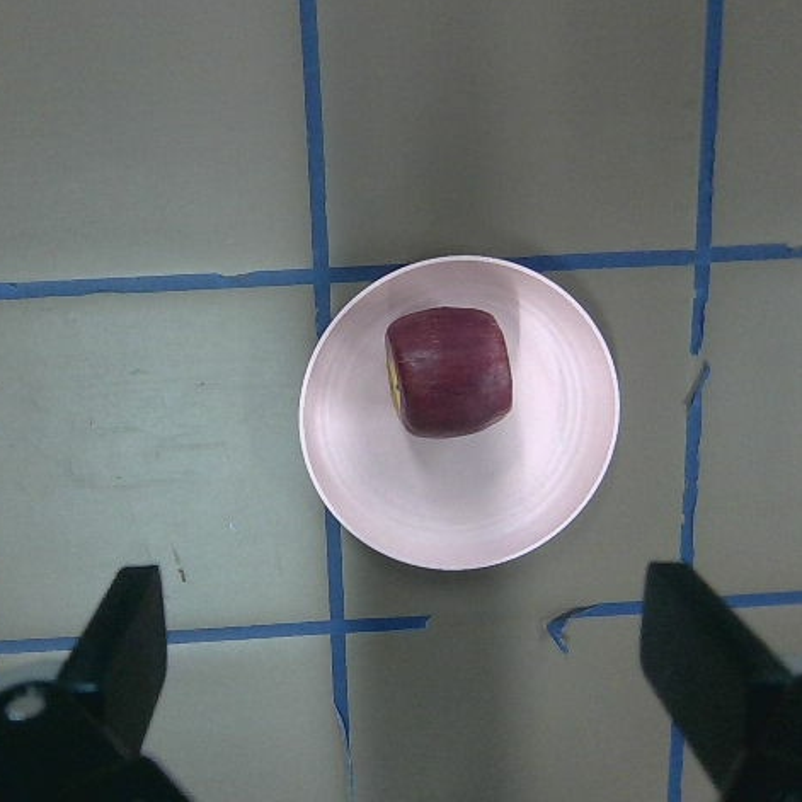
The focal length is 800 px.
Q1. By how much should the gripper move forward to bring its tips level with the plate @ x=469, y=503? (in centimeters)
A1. About 35.1 cm.

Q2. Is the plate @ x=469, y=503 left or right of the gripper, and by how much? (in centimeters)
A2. My estimate is 6.3 cm to the right.

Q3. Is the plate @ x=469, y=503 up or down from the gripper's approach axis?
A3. The gripper should go down.

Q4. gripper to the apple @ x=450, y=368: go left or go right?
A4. The answer is right.

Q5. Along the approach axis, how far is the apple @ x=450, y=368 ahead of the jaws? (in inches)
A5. About 10.8 in, forward only.

